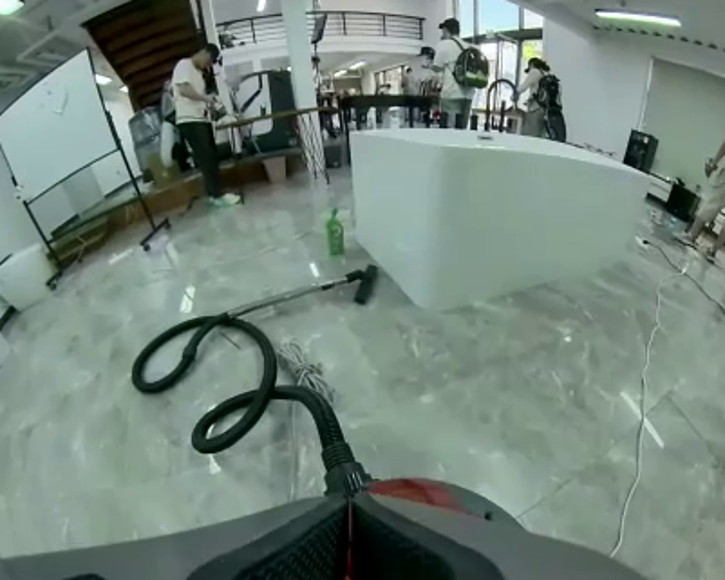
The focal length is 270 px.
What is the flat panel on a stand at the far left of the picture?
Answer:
A whiteboard
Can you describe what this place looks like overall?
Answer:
It is a bright, spacious indoor room with a shiny grey marble-look floor and a balcony railing in the background. Several people are standing around toward the back, and various items and cables lie on the floor. A large, smooth white block-like fixture stands near the middle.
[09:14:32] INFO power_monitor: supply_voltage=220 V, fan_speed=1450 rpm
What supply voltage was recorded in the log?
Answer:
220 V
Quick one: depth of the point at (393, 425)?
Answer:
66.0 cm or so.
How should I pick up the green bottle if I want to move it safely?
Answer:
Grip it gently around the body and keep it upright so nothing spills.
